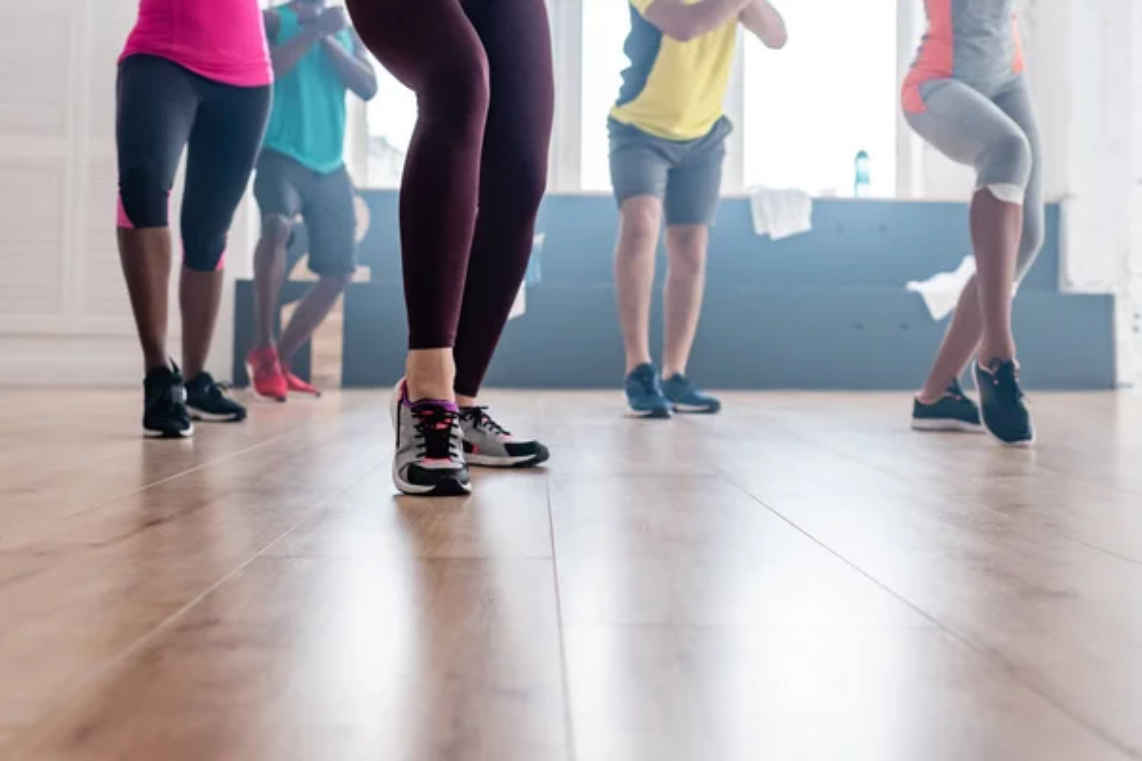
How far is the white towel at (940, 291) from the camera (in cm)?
427.3
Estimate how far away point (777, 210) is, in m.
4.70
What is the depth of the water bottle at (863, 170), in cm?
506.6
